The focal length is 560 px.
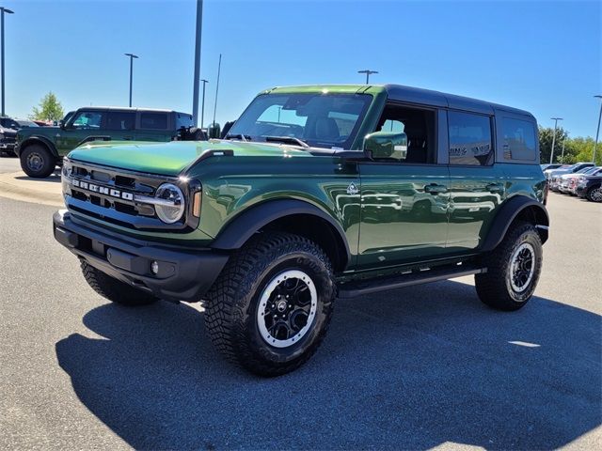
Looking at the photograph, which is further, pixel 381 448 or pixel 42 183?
pixel 42 183

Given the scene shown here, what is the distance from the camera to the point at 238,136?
16.3ft

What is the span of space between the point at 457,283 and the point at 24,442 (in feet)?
17.7

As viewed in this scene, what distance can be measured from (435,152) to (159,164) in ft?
8.47

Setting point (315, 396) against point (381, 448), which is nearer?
point (381, 448)

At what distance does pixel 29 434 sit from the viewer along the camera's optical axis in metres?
2.77

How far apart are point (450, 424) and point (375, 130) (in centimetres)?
233

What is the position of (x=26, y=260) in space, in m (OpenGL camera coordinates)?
(-3.02, -0.39, -6.15)

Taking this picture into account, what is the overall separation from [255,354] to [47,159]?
1339 cm

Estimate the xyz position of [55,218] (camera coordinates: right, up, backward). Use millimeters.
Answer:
(-1844, 53, -4203)

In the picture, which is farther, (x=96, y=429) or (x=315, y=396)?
(x=315, y=396)

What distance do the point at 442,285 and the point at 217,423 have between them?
4.37m

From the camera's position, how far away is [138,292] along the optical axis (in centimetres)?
484

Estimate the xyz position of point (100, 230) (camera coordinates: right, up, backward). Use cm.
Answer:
(-135, -3, -375)

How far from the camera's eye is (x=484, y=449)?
3.03m

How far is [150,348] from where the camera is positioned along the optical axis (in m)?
4.02

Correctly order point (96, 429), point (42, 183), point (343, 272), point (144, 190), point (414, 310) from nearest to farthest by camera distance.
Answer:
1. point (96, 429)
2. point (144, 190)
3. point (343, 272)
4. point (414, 310)
5. point (42, 183)

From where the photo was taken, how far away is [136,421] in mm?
2982

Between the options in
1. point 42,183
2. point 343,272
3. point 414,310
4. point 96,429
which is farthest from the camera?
point 42,183

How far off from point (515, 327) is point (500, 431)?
223cm

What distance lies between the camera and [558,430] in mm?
3312

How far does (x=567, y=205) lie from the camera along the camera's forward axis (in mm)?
21547

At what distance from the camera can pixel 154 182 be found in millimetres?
3391
